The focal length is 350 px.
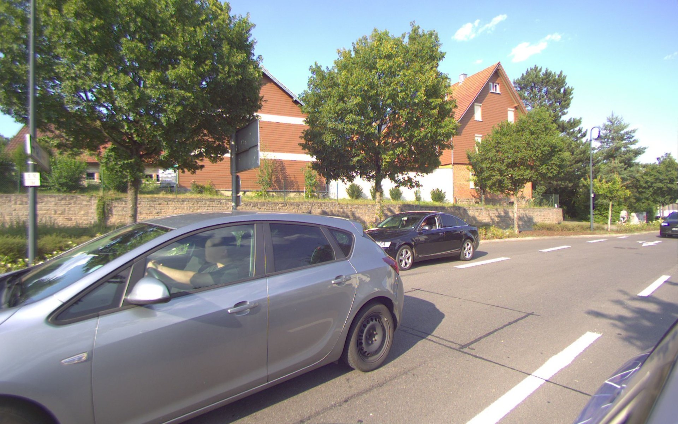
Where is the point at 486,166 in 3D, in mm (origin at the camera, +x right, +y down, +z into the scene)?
(8951, -2372, 20651)

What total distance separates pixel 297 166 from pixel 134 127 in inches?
604

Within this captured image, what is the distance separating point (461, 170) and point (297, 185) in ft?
49.2

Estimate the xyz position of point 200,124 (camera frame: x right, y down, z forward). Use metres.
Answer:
(-3.92, -2.34, 10.22)

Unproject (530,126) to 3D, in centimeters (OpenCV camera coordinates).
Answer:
(1114, -446, 1994)

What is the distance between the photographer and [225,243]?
2.77 m

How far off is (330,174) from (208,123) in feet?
21.4

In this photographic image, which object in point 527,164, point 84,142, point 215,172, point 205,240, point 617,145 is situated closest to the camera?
point 205,240

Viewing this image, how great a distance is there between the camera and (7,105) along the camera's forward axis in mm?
8813

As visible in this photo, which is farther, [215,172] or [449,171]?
[449,171]

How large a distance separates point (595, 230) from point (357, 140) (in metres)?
18.8

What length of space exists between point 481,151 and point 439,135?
10912 millimetres

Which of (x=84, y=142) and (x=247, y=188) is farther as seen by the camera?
(x=247, y=188)

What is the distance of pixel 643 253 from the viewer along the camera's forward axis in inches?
485

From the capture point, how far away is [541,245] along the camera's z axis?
14920mm

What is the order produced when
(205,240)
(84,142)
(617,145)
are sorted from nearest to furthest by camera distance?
(205,240) → (84,142) → (617,145)

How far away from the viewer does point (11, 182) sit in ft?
56.9

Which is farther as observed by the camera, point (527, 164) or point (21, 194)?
point (527, 164)

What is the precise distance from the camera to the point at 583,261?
33.3 ft

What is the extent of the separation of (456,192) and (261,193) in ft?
55.8

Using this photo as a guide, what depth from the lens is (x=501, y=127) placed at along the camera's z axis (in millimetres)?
19984

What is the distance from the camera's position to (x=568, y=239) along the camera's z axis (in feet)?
57.7

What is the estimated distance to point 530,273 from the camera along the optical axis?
27.0ft
